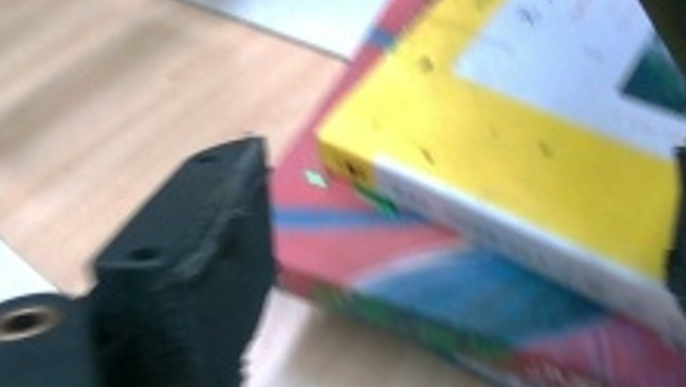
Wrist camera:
the yellow book @ (503, 123) depth: 0.186 meters
nearest to cam (the colourful book @ (550, 310)|the spot at pixel (562, 48)): the colourful book @ (550, 310)
the spot at pixel (222, 347) camera distance: 0.085 meters
the spot at pixel (647, 92) depth from viewpoint: 0.183 meters
the yellow book @ (503, 123) to the colourful book @ (550, 310) dist: 0.054 meters
the spot at pixel (369, 213) depth from viewpoint: 0.193 meters
straight-line distance the spot at pixel (647, 92) to the spot at pixel (590, 92): 0.016 meters
shallower of the spot at pixel (590, 92) and the spot at pixel (63, 313): the spot at pixel (63, 313)
